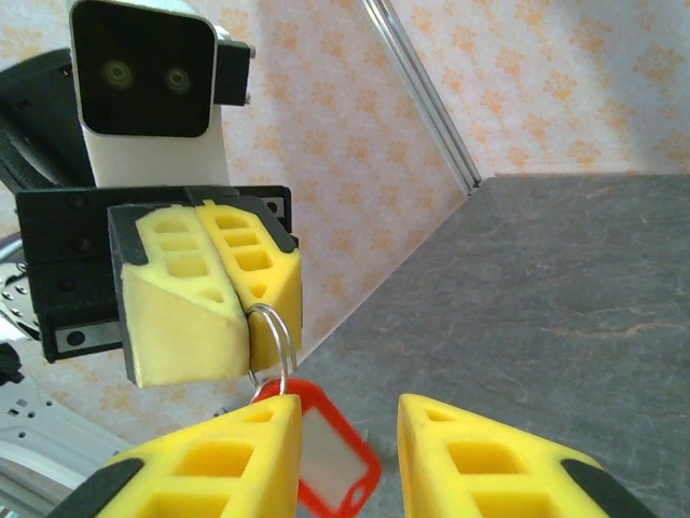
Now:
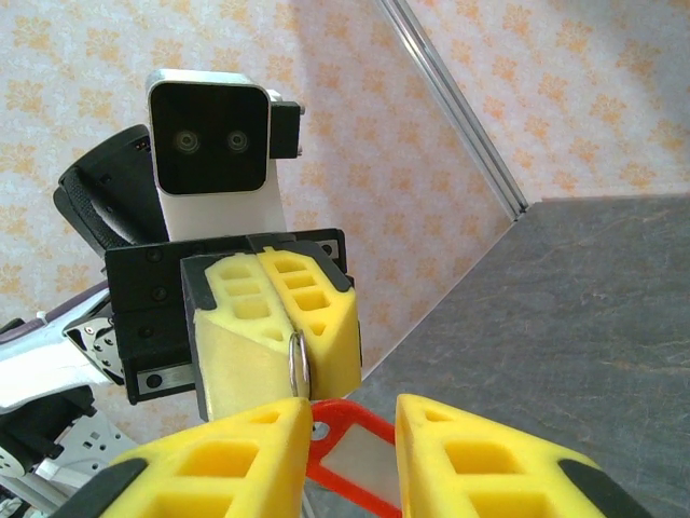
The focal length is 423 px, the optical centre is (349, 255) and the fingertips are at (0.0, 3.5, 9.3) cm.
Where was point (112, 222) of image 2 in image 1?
[31, 157]
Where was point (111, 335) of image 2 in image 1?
[24, 283]
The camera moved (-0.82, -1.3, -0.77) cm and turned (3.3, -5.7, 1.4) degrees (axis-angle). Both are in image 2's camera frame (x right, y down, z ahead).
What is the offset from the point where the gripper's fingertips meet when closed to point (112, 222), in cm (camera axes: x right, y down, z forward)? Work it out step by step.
Same point in image 1: (31, 157)
Lens distortion: small
Corrected for the turn = (31, 157) rotated by (-3.3, 5.7, -1.4) degrees = (94, 195)
Shift in y = 195 - 222 = -27 px
Pixels from centre = 195 - 255 = -60 px
Depth = (focal length · move down - pixels from centre · move ahead) / shift = (423 · (-1.3) - (-60) · (-0.77)) / (-27) = (-549.9 - 46.2) / (-27) = -596.1 / (-27) = 22.1 cm
Right of the camera = (x - centre x) · depth / focal length = (112 - 349) · 22.1 / 423 = -12.4 cm
Down from the camera = (y - centre y) · depth / focal length = (222 - 255) · 22.1 / 423 = -1.7 cm
From the fingertips = (right, down, depth) - fingertips = (-12.4, -1.7, 22.1) - (0.0, 3.5, 9.3) = (-12.4, -5.2, 12.8) cm
Would closing now pinch that exact spot? no
